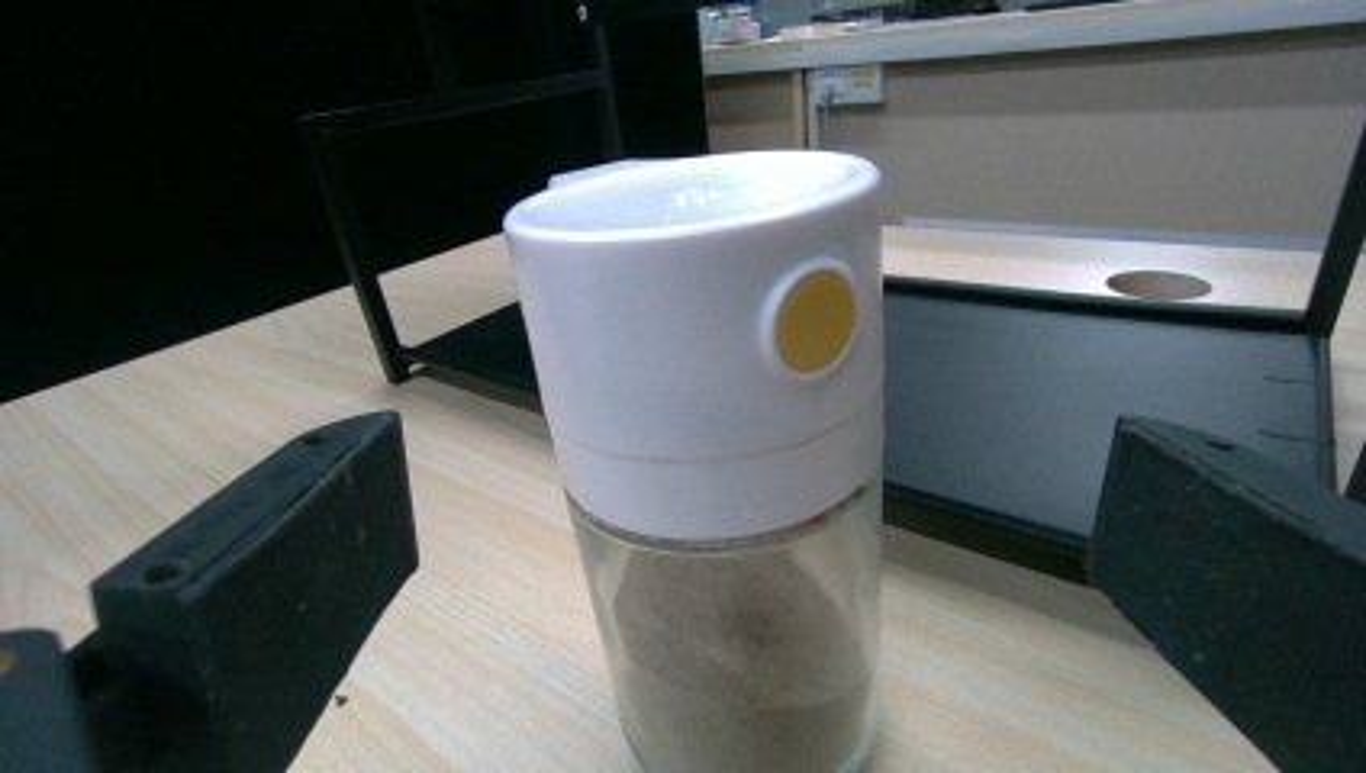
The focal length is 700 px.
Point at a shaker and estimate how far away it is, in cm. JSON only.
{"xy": [700, 262], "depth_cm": 9.0}
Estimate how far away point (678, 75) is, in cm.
100.5
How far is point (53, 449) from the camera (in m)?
0.357
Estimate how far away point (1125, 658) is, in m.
0.173
